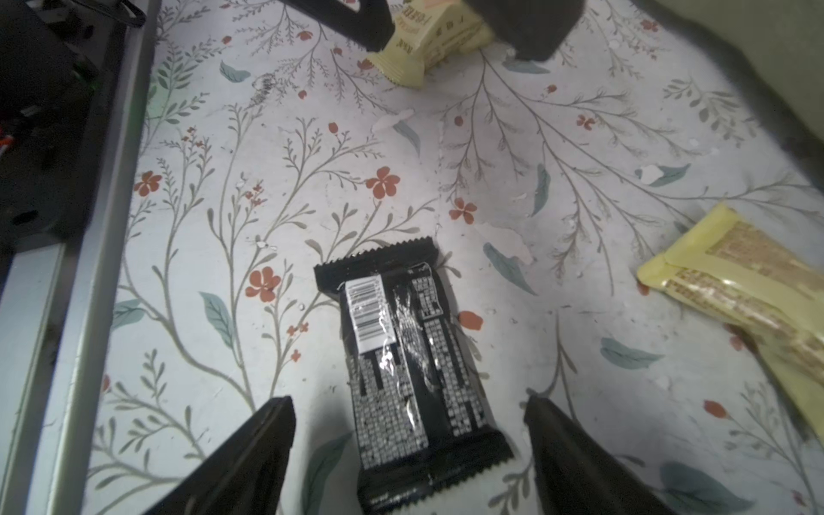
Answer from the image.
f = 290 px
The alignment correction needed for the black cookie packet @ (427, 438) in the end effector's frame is 0.6 cm to the right and 1.3 cm down.
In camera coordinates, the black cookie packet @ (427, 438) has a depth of 10.2 cm.
